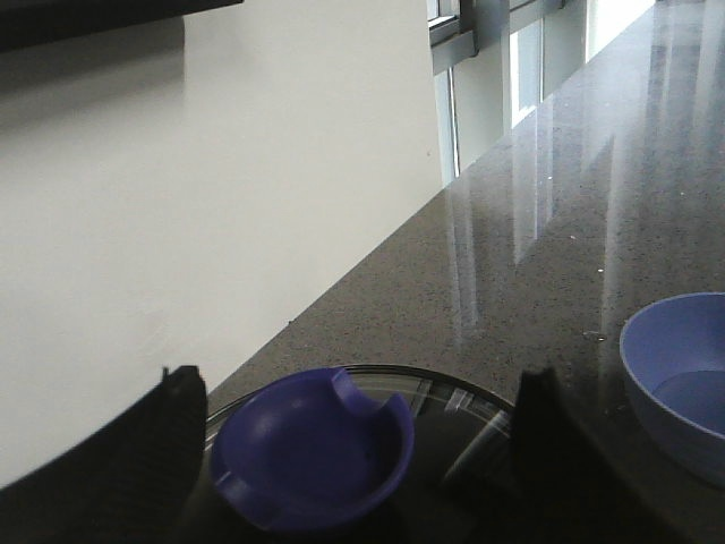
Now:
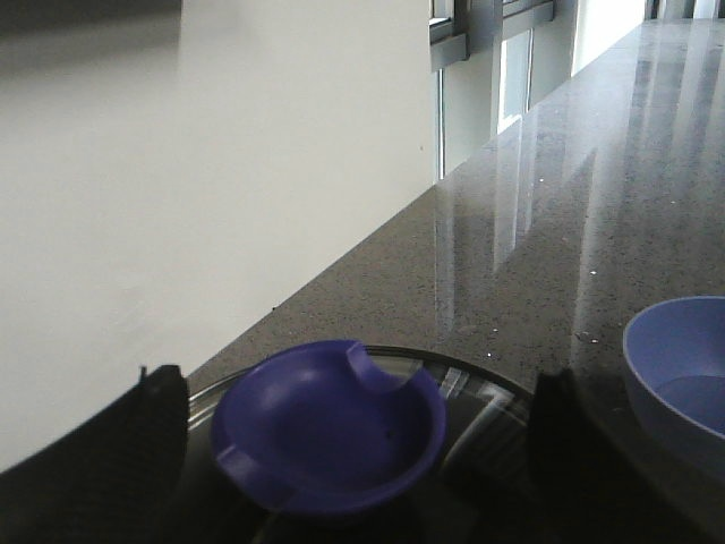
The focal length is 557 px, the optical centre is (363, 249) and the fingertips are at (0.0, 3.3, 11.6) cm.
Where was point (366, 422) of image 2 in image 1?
[348, 444]
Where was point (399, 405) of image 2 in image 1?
[376, 427]
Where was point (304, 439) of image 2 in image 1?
[293, 462]
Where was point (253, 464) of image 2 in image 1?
[246, 488]
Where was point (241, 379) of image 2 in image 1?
[239, 409]
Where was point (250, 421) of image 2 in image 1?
[246, 448]
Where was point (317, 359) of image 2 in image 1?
[306, 388]
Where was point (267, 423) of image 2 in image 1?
[261, 449]
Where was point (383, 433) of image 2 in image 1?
[363, 454]
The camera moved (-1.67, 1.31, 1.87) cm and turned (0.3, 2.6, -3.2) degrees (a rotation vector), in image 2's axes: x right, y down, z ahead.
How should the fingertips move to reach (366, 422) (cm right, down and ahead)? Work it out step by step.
Same point in image 1: (348, 444)
Lens distortion: small
Corrected for the turn = (348, 444) rotated by (-0.3, -2.6, 3.2) degrees = (312, 446)
Disparity in x = 312 - 366 = -54 px
Pixels from centre = 312 - 363 = -51 px
Depth = (focal length · move right - pixels from centre · move ahead) / disparity = (557 · (-1.67) - (-51) · 1.87) / (-54) = (-930.19 - (-95.37)) / (-54) = -834.82 / (-54) = 15.5 cm
Right of the camera = (x - centre x) · depth / focal length = (366 - 363) · 15.5 / 557 = 0.1 cm
Down from the camera = (y - centre y) · depth / focal length = (422 - 249) · 15.5 / 557 = 4.8 cm
Offset = (right, down, depth) - fingertips = (0.1, 4.8, 15.5) - (0.0, 3.3, 11.6) = (0.1, 1.5, 3.9) cm
Between the fingers? no
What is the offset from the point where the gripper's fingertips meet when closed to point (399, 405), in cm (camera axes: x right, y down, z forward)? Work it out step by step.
Same point in image 1: (376, 427)
Lens distortion: small
Corrected for the turn = (376, 427) rotated by (-0.3, -2.6, 3.2) degrees = (341, 430)
Disparity in x = 341 - 399 = -58 px
Pixels from centre = 341 - 363 = -22 px
Depth = (focal length · move right - pixels from centre · move ahead) / disparity = (557 · (-1.67) - (-22) · 1.87) / (-58) = (-930.19 - (-41.14)) / (-58) = -889.05 / (-58) = 15.3 cm
Right of the camera = (x - centre x) · depth / focal length = (399 - 363) · 15.3 / 557 = 1.0 cm
Down from the camera = (y - centre y) · depth / focal length = (405 - 249) · 15.3 / 557 = 4.3 cm
Offset = (right, down, depth) - fingertips = (1.0, 4.3, 15.3) - (0.0, 3.3, 11.6) = (1.0, 1.0, 3.7) cm
Between the fingers? no
